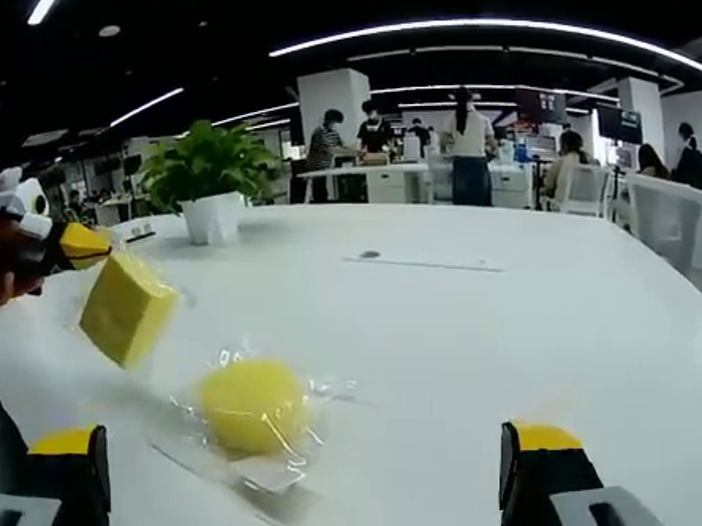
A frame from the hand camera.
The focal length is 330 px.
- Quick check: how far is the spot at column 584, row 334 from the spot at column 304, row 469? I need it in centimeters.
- about 34.1 centimeters
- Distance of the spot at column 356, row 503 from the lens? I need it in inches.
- about 6.6 inches
